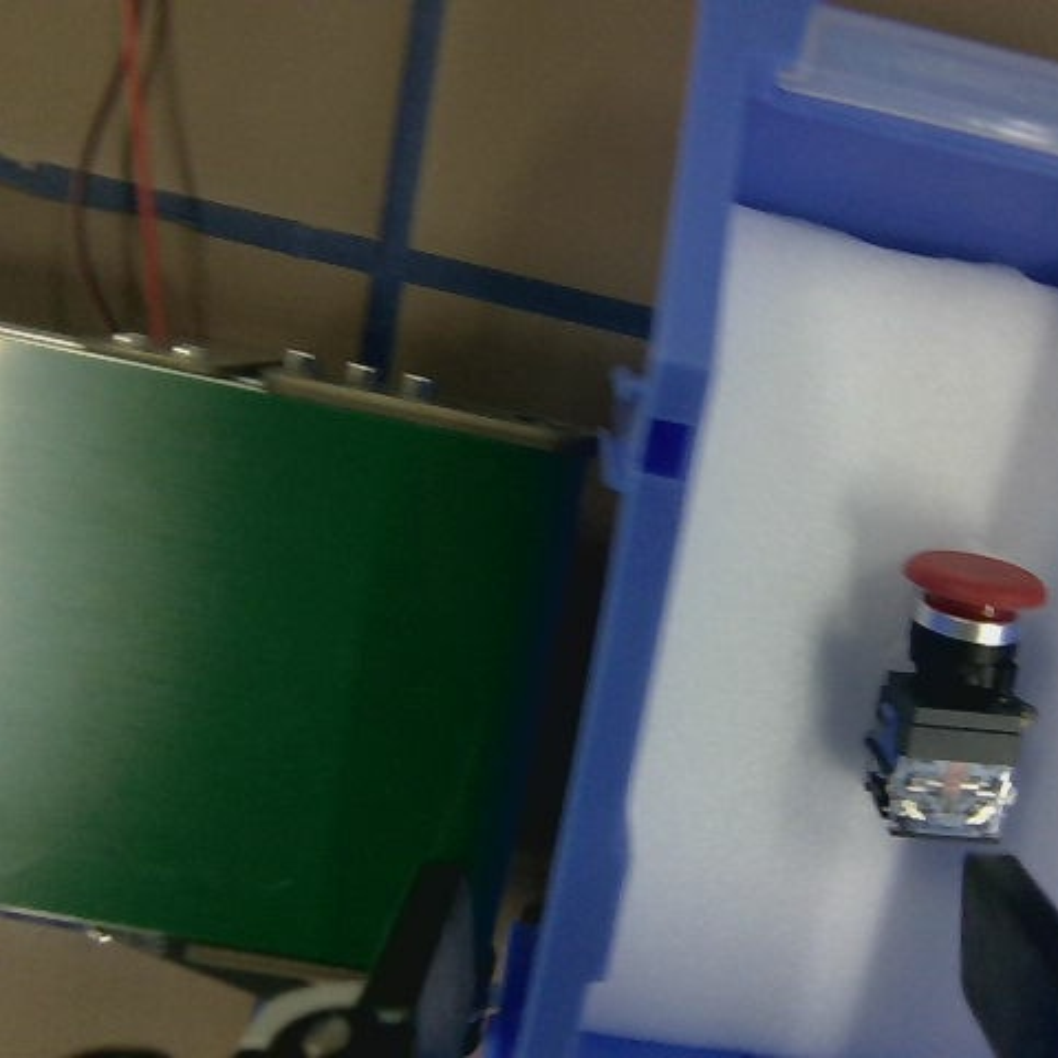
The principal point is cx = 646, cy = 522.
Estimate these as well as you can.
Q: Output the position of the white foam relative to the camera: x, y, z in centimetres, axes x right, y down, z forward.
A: (7.9, -3.6, 30.5)
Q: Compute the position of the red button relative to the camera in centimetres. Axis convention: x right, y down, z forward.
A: (8.9, 1.7, 28.1)
